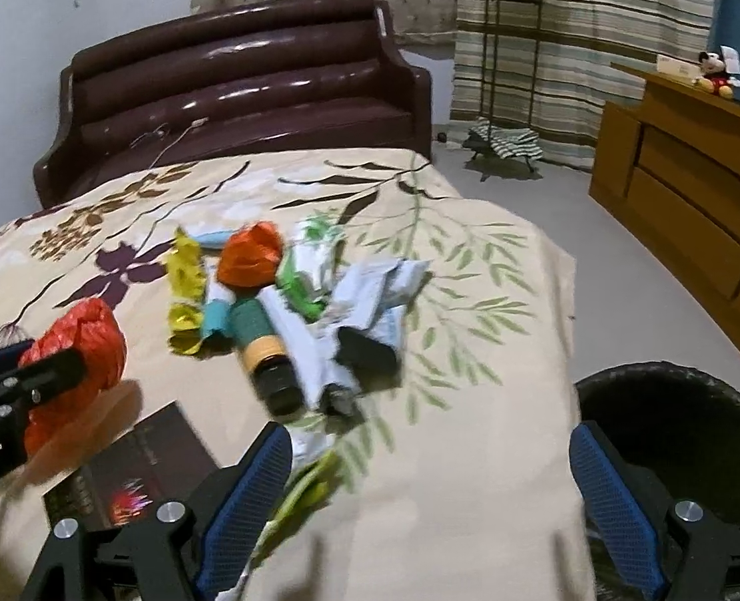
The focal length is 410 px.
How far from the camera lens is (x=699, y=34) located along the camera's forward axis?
1.18 m

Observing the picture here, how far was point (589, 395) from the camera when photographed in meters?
0.32

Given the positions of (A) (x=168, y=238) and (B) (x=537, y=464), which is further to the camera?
(A) (x=168, y=238)

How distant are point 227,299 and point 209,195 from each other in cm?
24.8

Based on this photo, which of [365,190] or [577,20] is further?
[577,20]

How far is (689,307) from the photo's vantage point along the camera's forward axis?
107.7 cm

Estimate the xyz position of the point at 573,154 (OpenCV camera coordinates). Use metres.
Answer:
(1.093, -0.829, 1.976)

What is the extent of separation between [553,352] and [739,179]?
3.965 ft

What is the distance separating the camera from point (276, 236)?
0.862 ft

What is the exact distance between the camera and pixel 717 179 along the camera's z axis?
0.90 m

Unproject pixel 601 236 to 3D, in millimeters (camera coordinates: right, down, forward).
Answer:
(914, -269, 1448)

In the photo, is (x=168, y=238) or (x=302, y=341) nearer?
(x=302, y=341)

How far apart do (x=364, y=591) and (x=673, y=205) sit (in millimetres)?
1551

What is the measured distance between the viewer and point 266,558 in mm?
130

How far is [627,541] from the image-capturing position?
61 mm

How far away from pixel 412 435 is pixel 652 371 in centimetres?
28.9

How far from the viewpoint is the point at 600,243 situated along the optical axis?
1.41 meters

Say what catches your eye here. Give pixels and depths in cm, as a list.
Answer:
- black trash bin [691, 423]: 30.1 cm
- wooden dresser [738, 223]: 84.3 cm
